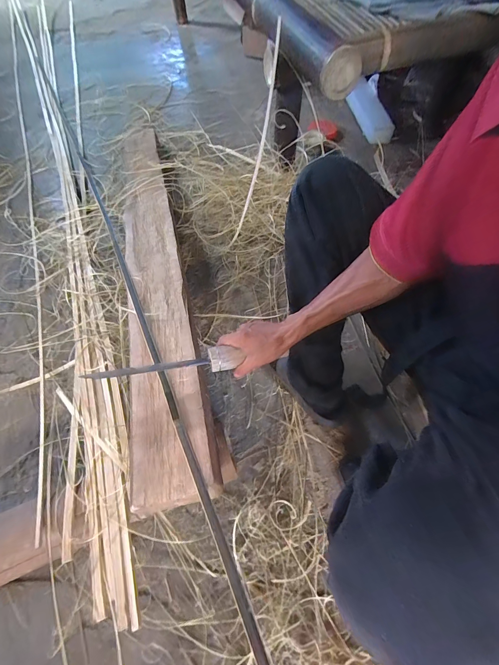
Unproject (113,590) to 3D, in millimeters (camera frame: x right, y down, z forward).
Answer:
(-173, 328, 402)

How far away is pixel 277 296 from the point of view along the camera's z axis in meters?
0.759

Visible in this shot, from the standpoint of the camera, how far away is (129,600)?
0.392 metres

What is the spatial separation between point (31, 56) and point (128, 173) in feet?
3.435

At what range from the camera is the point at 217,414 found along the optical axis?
620 millimetres

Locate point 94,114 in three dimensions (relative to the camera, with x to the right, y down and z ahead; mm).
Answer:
(-550, -776, 1123)

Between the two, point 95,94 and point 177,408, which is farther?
point 95,94

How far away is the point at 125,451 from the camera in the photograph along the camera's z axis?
1.608 feet

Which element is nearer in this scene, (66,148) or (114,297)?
(114,297)

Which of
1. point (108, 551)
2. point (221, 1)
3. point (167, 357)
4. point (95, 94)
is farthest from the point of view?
point (221, 1)

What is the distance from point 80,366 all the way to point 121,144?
783 millimetres

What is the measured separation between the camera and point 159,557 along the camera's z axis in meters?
0.501

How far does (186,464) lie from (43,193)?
3.085ft

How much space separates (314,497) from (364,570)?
42.4 cm

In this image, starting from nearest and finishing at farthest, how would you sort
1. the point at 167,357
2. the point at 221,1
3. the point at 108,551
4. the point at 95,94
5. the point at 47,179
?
the point at 108,551
the point at 167,357
the point at 47,179
the point at 95,94
the point at 221,1

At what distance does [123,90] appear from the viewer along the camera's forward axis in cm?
120.3

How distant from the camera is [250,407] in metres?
0.625

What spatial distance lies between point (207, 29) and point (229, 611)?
1973mm

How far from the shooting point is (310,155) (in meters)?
0.984

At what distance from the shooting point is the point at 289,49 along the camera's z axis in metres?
0.706

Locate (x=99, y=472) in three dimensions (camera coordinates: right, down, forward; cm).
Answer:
(-22.7, 21.3, 47.9)

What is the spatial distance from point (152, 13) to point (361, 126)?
1244 mm

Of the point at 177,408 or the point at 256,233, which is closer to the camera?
the point at 177,408
